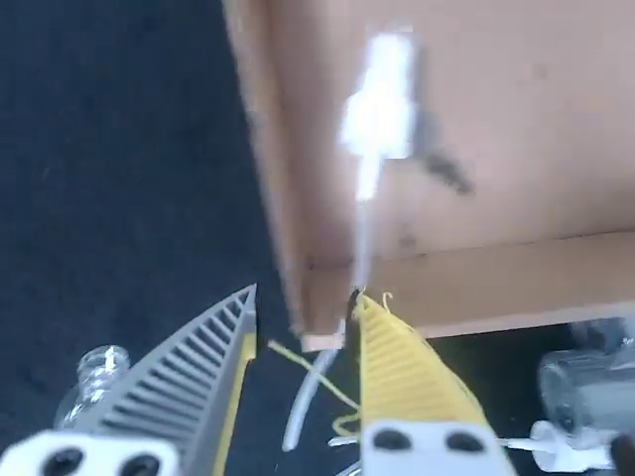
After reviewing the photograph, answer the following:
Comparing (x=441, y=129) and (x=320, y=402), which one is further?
(x=320, y=402)

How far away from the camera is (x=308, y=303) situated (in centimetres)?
17.4

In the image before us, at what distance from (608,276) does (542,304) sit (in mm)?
30

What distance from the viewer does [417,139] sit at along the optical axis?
175 millimetres

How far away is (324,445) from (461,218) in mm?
134

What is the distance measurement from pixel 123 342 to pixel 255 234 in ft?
0.272

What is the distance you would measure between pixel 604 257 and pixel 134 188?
0.186 meters

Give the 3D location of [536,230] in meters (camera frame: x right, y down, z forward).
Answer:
(0.095, 0.000, 0.186)

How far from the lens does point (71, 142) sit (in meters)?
0.178

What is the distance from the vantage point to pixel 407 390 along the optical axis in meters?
0.092

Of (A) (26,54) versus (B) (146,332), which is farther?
(B) (146,332)

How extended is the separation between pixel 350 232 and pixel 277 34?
8.1 centimetres

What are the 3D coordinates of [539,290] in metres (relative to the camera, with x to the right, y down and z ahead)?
(0.083, 0.021, 0.161)

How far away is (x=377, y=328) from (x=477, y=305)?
62mm

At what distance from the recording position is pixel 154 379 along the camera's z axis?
9.1cm

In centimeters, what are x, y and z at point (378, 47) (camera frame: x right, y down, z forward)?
(2.6, -6.7, 16.4)

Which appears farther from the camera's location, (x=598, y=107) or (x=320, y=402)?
(x=320, y=402)

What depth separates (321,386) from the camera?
0.711 ft

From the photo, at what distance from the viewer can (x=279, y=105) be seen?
16.8 centimetres

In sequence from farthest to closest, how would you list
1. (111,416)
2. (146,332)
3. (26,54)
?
1. (146,332)
2. (26,54)
3. (111,416)

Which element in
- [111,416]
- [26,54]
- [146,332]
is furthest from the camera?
[146,332]

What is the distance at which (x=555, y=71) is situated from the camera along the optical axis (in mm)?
165

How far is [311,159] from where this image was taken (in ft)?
0.585
